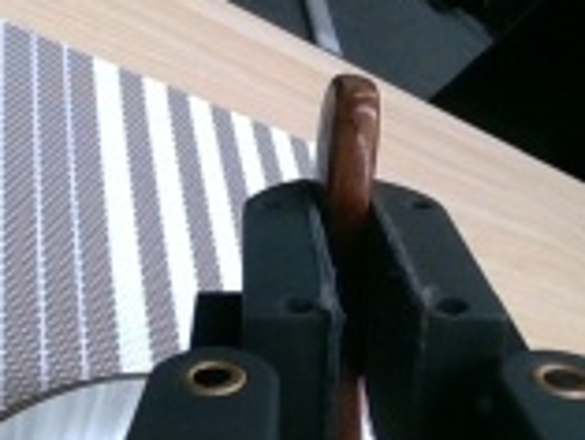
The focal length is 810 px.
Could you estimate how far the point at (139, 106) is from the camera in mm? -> 319
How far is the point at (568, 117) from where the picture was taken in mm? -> 1812
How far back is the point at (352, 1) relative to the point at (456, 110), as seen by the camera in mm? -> 513
